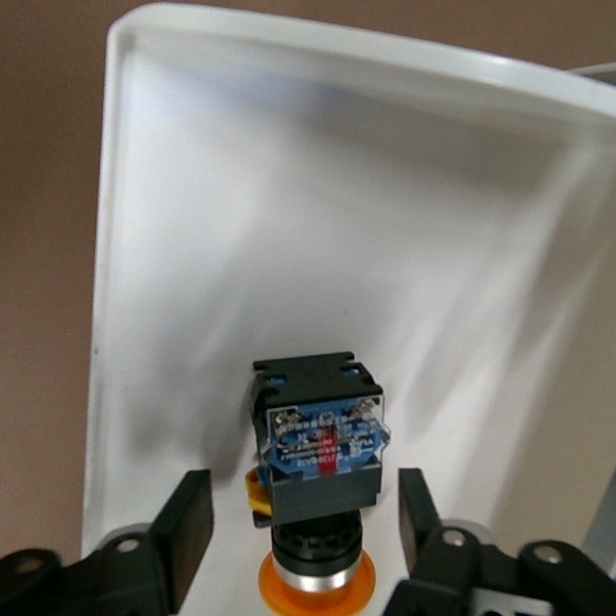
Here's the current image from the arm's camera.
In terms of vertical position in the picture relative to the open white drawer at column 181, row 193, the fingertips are further down.
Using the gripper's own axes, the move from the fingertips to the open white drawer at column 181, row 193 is 1.3 in left, 3.7 in up and 0.6 in back.
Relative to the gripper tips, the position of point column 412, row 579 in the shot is lower.
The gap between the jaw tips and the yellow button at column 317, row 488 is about 0.5 in.
